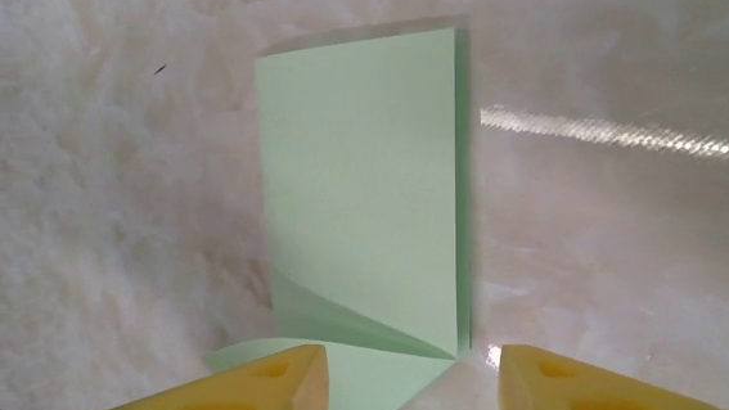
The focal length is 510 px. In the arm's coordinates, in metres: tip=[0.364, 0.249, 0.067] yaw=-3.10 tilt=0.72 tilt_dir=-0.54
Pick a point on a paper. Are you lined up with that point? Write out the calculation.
Paper: at (364, 120)
Spot straight below the gripper: (539, 291)
Offset right in the picture ≈ -0.061 m
Offset up in the picture ≈ 0.049 m
Picture right, in the arm's axes = (cos(yaw), sin(yaw)) = (cos(-3.10), sin(-3.10)) = (-0.999, -0.042)
Picture up, in the arm's axes = (-sin(yaw), cos(yaw)) = (0.042, -0.999)
Move = offset right * picture right + offset up * picture up = -0.061 * (-0.999, -0.042) + 0.049 * (0.042, -0.999) = (0.063, -0.046) m
Target = tip + move = (0.364, 0.249) + (0.063, -0.046) = (0.427, 0.203) m
Distance to move = sqrt(0.063^2 + (-0.046)^2) = 0.078 m
Lined up (within 0.02 m)? 0.078 >= 0.02, so no
